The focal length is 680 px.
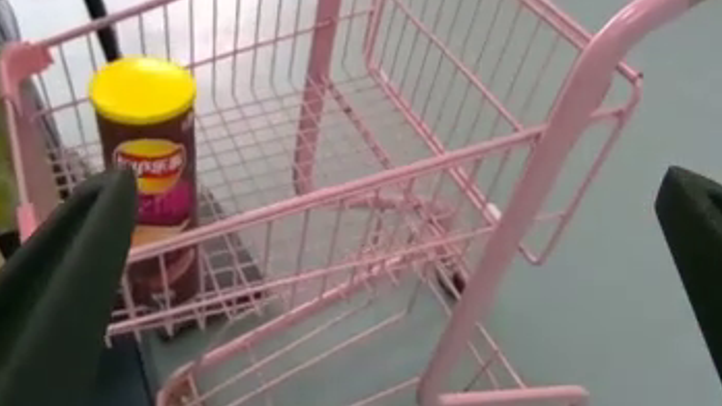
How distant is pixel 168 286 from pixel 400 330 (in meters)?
0.75

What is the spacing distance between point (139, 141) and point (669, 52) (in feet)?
5.70

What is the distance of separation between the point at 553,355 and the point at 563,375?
0.04m

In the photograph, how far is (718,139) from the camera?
164.0cm

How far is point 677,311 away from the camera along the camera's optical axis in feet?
4.24

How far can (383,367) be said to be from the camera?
1.20 m

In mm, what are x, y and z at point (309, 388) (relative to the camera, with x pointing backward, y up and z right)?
(-1166, -316, -89)

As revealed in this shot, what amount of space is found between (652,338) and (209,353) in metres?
0.79

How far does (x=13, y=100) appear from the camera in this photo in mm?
612

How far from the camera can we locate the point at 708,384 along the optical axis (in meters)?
1.20

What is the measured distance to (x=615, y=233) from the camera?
1422 millimetres

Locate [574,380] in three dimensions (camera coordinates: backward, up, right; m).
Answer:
(-1.209, -0.310, 0.371)

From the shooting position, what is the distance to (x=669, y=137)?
1.64 metres

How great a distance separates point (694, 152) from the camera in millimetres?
1612
